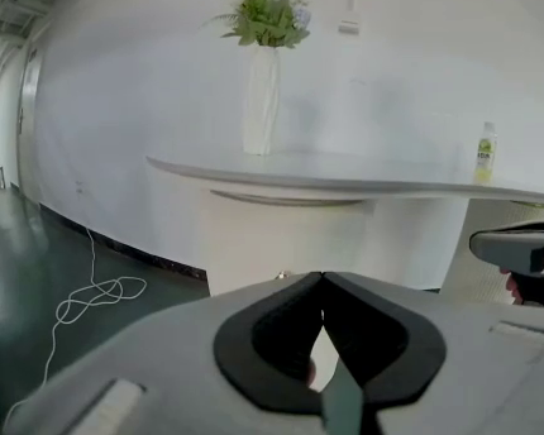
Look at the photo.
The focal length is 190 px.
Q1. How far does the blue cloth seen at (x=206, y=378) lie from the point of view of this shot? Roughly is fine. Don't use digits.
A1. not in view

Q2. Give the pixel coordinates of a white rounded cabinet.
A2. (x=285, y=233)

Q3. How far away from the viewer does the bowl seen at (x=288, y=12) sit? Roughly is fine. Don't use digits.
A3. can't see any bowl

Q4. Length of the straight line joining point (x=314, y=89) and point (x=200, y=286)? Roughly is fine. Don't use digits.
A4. one hundred twelve centimetres

